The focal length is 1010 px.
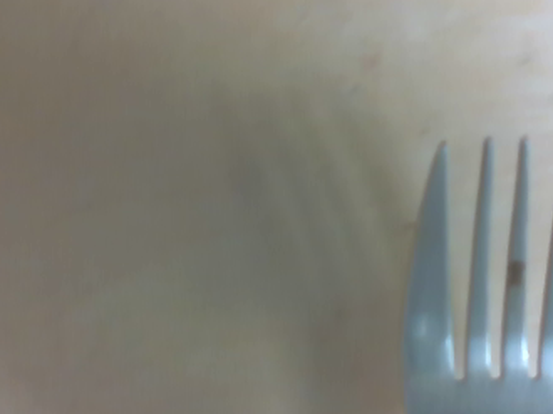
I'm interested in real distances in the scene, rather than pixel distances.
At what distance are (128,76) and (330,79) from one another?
34 millimetres

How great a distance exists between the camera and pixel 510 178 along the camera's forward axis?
167 millimetres

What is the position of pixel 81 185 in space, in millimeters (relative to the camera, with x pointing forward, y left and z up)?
(169, 32, 4)

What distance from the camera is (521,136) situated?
168mm

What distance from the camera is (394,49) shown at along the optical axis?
0.169 m

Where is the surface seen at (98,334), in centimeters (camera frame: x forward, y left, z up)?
(16.8, 3.0, -2.1)

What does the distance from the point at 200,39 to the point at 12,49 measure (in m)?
0.031

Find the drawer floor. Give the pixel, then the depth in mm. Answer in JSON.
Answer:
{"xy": [82, 86], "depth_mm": 169}

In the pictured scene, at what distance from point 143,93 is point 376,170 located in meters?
0.041

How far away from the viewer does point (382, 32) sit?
169 mm

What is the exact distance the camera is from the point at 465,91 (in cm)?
16.9

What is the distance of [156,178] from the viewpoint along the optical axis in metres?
0.169

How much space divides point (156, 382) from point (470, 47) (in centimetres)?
7.6

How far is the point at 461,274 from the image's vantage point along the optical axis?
0.543 ft

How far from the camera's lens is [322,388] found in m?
0.168
